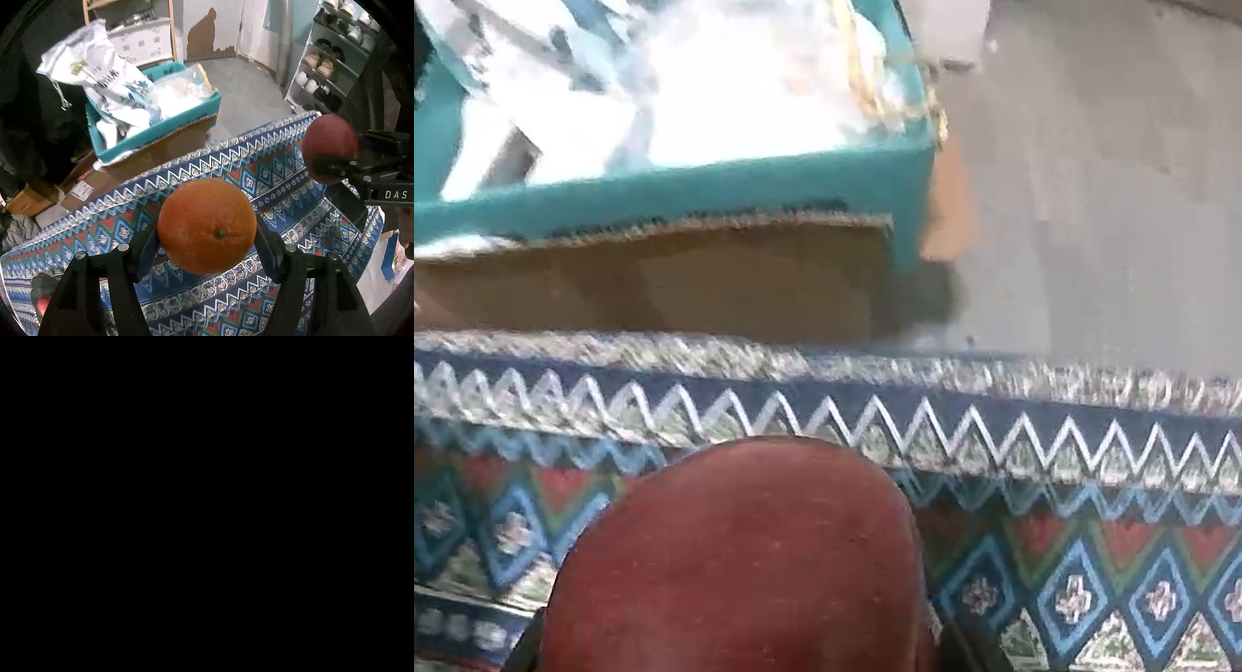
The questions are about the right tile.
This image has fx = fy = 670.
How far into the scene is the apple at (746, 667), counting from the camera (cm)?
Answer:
Somewhere near 7.8 centimetres.
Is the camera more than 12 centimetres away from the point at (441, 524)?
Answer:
yes
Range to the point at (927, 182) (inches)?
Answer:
15.3 inches from the camera.
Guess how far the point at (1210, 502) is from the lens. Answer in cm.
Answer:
Estimated at 22.6 centimetres.
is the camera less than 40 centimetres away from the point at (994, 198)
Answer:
no
